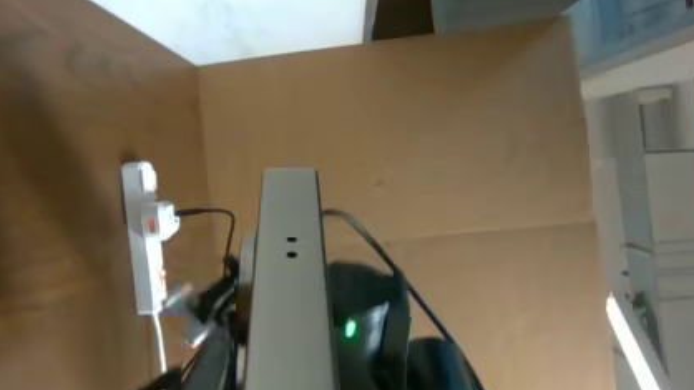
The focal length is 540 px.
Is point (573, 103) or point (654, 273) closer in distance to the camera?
point (573, 103)

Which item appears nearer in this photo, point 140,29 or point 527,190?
point 140,29

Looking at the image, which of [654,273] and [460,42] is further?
[654,273]

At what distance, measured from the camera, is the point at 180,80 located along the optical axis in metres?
1.003

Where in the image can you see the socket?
(143,239)

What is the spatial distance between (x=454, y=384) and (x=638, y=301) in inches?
138.72

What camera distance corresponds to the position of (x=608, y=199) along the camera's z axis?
11.789 ft

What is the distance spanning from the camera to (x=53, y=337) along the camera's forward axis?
0.511 metres

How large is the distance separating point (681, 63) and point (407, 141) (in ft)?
7.298

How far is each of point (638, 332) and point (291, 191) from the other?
11.861 feet

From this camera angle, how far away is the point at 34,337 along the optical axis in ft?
1.563

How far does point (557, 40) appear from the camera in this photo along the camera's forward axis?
43.11 inches

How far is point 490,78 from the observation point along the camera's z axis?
1.101 meters

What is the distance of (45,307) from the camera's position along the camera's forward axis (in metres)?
0.499

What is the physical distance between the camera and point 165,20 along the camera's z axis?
723mm

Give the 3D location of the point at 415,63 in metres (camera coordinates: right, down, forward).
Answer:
(0.137, -0.267, 1.102)

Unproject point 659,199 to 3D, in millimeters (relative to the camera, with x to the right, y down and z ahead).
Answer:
(1738, 21, 3202)

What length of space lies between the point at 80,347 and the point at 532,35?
38.23 inches
